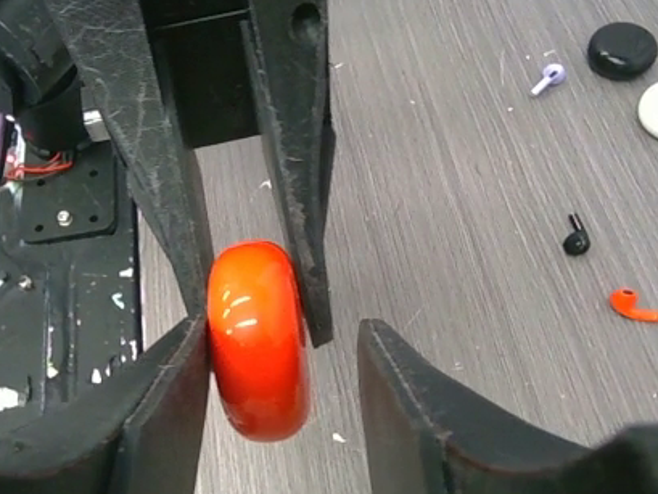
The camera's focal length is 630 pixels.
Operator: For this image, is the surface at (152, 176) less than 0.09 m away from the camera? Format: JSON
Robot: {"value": false}
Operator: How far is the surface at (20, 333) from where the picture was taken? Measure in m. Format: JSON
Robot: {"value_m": 0.408}
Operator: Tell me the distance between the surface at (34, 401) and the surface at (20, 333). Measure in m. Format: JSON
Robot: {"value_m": 0.049}
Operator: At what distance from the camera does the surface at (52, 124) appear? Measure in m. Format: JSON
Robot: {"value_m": 0.434}
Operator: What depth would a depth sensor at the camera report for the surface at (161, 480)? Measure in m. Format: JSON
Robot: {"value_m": 0.098}
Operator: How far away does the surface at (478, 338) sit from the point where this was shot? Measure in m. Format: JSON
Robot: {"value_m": 0.399}
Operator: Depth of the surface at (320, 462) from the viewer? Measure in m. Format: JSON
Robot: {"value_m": 0.366}
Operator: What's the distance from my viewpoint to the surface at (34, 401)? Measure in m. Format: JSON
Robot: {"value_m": 0.386}
